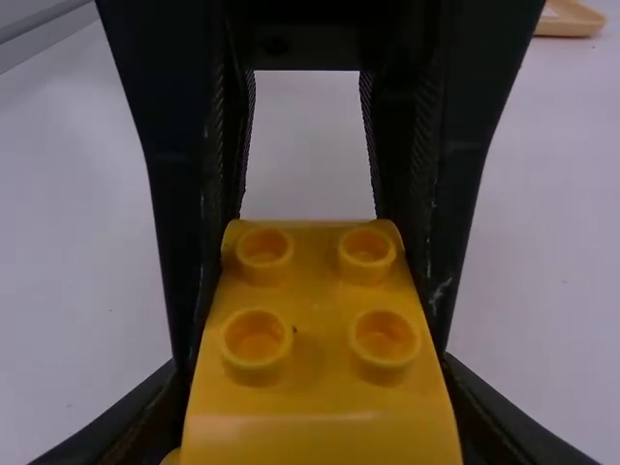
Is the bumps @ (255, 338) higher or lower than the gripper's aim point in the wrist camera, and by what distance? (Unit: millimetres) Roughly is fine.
35 mm up
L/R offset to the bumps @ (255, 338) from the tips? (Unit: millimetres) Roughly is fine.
9 mm to the left
